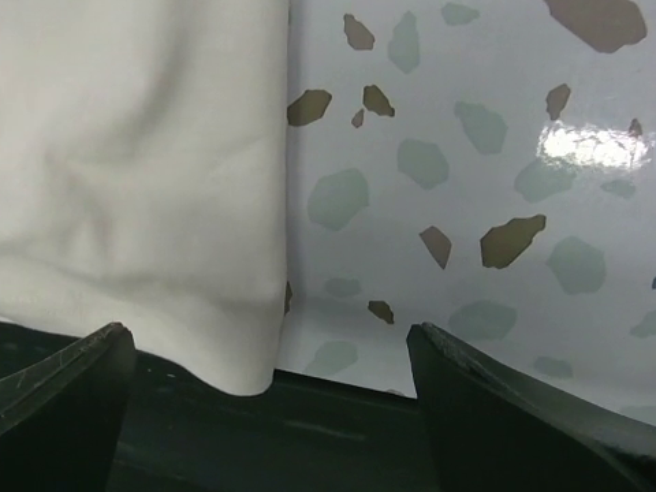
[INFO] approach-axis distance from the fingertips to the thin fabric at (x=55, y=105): 2.6 inches
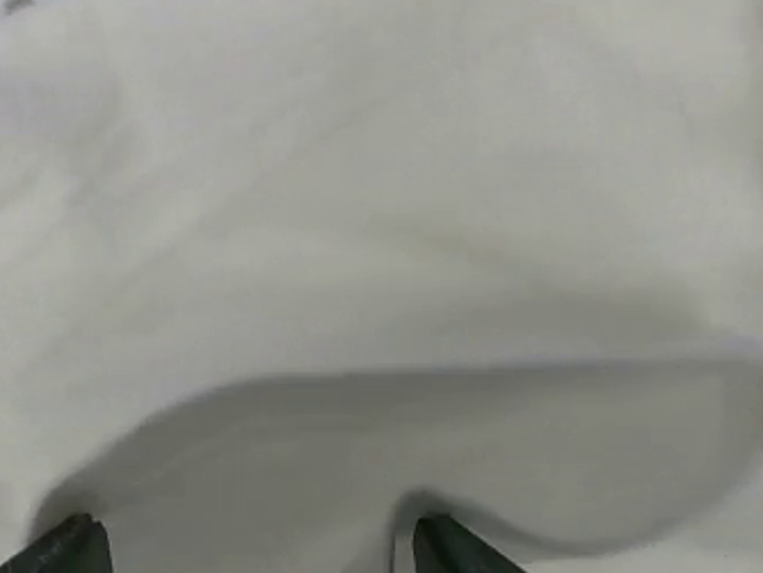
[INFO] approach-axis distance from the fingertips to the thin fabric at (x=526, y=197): 2.1 inches
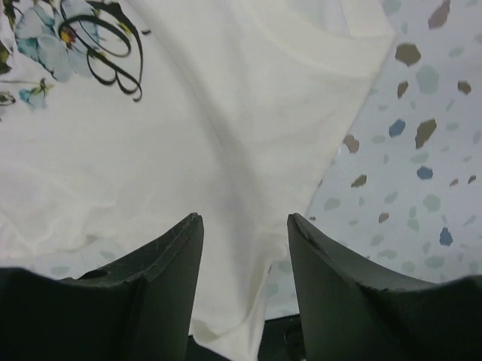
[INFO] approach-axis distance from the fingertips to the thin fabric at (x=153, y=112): 4.3 inches
